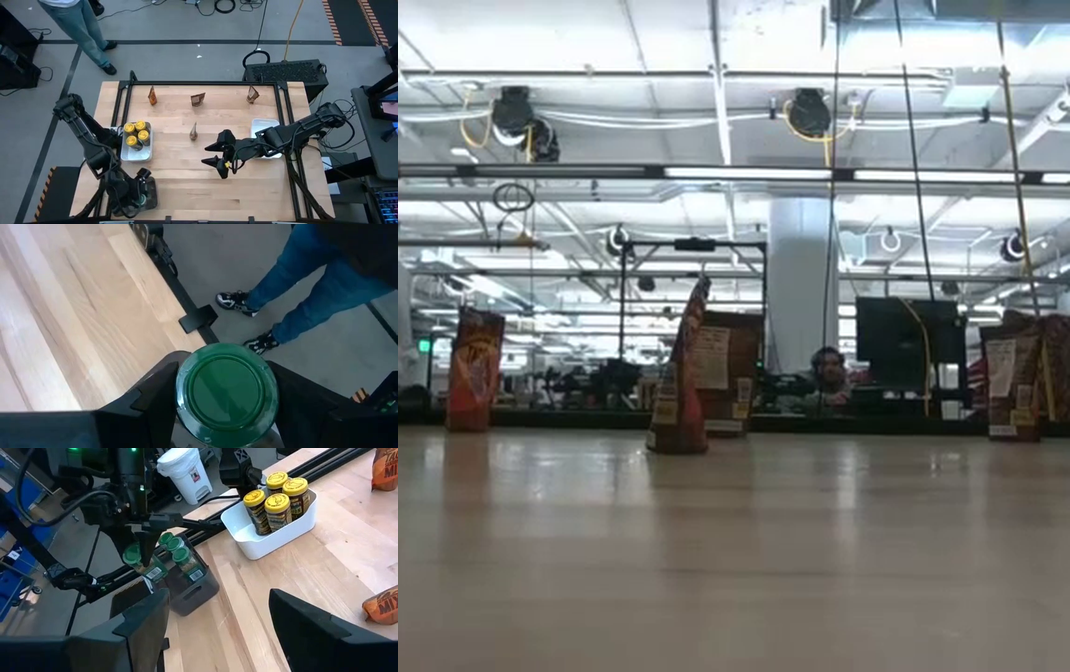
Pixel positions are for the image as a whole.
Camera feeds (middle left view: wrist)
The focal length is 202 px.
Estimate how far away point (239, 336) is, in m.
1.260
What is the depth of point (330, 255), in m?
0.752
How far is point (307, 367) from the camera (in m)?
1.318
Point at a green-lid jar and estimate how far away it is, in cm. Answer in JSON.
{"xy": [226, 391], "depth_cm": 8.2}
